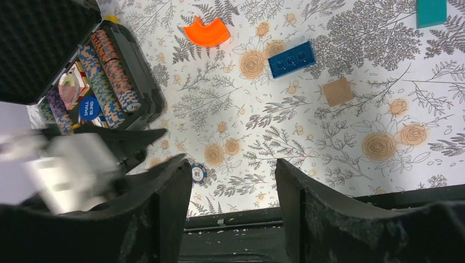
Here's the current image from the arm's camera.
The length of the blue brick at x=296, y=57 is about 64 mm.
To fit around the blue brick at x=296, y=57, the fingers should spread 31 mm.
